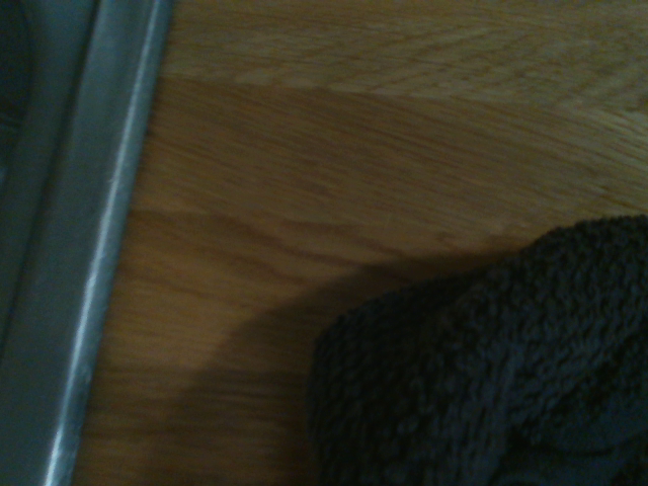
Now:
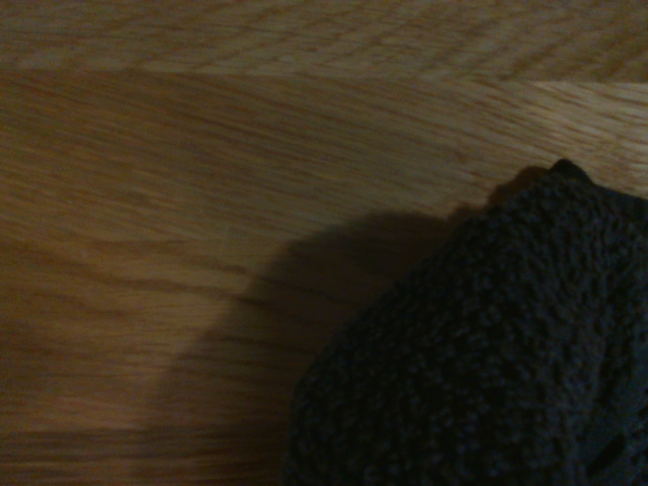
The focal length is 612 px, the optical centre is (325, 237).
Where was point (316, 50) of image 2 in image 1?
[469, 79]
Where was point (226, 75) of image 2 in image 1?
[394, 96]
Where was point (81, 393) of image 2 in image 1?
[269, 338]
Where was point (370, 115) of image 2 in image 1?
[513, 134]
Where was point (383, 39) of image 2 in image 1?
[526, 73]
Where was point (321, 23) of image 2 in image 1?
[474, 58]
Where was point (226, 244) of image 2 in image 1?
[388, 231]
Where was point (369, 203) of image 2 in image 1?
[509, 206]
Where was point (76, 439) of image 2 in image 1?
[263, 375]
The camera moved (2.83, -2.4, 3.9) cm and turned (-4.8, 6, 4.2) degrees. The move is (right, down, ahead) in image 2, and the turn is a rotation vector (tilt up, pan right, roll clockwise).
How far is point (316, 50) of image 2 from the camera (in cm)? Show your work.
Same point in image 1: (469, 79)
Lens distortion: small
With the camera's turn undone = (469, 79) rotated by (4.8, -6, -4.2) degrees = (392, 18)
Parallax in x = 392 - 316 = 76 px
Pixels from centre = 392 - 325 = 67 px
Depth = (focal length * move right - pixels from centre * move ahead) / parallax = (612 * 2.83 - 67 * 3.9) / 76 = (1731.96 - 261.3) / 76 = 1470.66 / 76 = 19.4 cm
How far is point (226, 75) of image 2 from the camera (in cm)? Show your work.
Same point in image 1: (394, 96)
Lens distortion: small
With the camera's turn undone = (394, 96) rotated by (4.8, -6, -4.2) degrees = (318, 39)
Parallax in x = 318 - 226 = 92 px
Pixels from centre = 318 - 325 = -7 px
Depth = (focal length * move right - pixels from centre * move ahead) / parallax = (612 * 2.83 - (-7) * 3.9) / 92 = (1731.96 - (-27.3)) / 92 = 1759.26 / 92 = 19.1 cm
